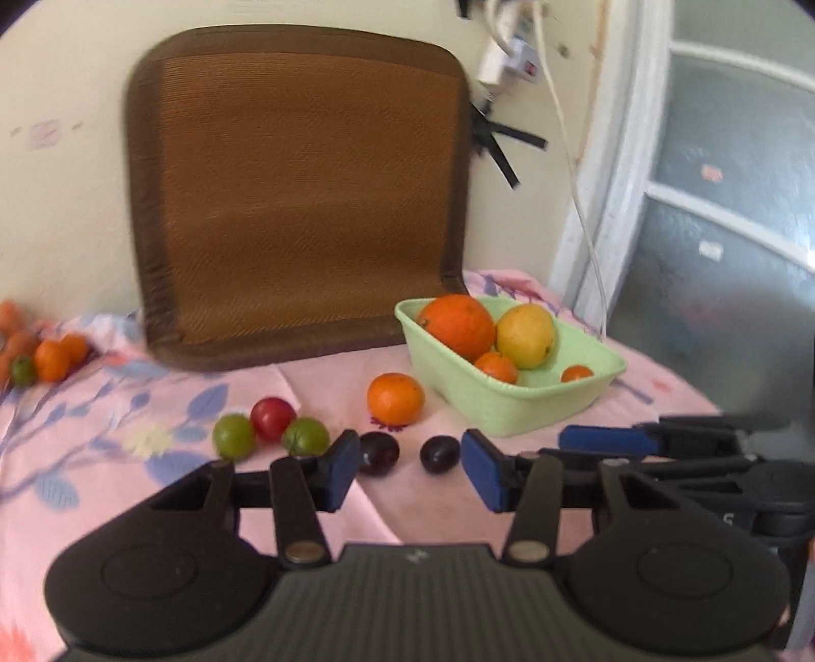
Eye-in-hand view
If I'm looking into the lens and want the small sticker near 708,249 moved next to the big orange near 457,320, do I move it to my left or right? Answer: Right
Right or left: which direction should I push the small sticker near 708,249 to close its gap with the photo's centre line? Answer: Left
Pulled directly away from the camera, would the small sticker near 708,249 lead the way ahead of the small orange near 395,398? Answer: Yes
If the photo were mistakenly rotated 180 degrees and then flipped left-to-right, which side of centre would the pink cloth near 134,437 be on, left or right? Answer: Left
